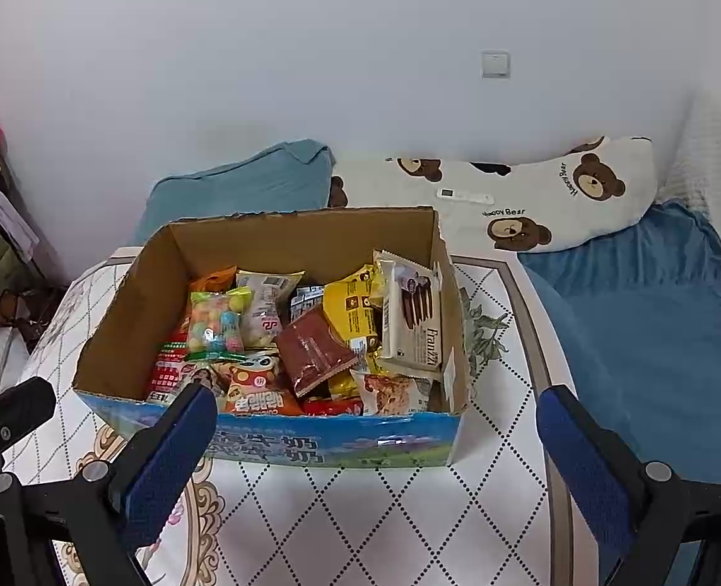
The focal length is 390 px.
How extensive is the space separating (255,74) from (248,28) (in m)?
0.14

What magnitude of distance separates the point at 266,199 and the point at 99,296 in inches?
25.98

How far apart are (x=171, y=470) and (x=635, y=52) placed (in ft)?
4.13

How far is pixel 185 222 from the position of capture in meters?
0.41

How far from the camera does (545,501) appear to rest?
0.27 metres

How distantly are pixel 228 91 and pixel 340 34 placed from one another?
0.38 m

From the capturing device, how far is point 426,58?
88.5 centimetres

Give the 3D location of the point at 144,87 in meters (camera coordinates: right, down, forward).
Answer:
(-0.697, -0.637, 0.977)

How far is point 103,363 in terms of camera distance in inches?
11.85

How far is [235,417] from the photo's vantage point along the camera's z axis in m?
0.24

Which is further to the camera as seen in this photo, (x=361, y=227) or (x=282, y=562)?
(x=361, y=227)

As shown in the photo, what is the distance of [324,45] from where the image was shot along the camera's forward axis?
88.2cm

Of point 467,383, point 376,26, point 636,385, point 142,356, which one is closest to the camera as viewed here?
point 467,383

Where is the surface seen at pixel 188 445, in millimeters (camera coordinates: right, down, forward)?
(-46, 41, 92)

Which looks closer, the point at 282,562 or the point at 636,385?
the point at 282,562

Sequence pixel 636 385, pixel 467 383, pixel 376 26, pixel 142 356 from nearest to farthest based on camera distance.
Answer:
pixel 467 383
pixel 142 356
pixel 636 385
pixel 376 26

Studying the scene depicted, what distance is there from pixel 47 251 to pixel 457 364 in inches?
85.17

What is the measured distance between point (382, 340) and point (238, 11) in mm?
979

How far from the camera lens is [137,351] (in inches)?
14.01

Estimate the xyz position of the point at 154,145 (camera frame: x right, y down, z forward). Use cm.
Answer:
(-71.1, -49.3, 113.5)

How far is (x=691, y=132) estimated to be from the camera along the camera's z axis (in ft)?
2.58

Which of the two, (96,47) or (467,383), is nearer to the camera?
(467,383)

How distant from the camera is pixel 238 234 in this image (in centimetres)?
42.0
